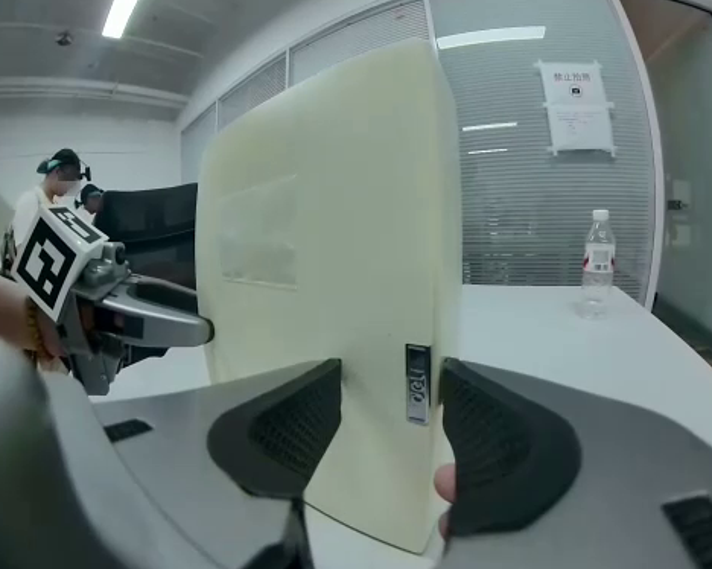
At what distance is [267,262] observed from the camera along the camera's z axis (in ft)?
0.416

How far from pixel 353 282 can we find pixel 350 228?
2.3cm

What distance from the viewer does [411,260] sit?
8.8 centimetres

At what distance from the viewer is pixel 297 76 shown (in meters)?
1.312

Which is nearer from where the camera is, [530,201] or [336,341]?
[336,341]

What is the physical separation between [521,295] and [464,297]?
156 millimetres

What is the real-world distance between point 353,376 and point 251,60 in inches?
105.35

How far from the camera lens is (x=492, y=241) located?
1019 millimetres

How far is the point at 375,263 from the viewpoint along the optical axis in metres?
0.096

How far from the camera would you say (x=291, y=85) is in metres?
1.358

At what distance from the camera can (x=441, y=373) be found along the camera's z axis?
0.299 feet

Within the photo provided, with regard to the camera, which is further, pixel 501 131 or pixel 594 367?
pixel 501 131

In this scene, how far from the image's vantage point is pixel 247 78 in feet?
5.152

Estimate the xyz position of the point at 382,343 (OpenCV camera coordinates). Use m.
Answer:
(0.011, 0.026, 0.100)

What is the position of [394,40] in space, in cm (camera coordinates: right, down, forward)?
(16.9, -142.1, 90.4)

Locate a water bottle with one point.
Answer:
[598, 256]

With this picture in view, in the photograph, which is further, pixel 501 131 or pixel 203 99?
pixel 203 99

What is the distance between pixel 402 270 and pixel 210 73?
345.2 cm
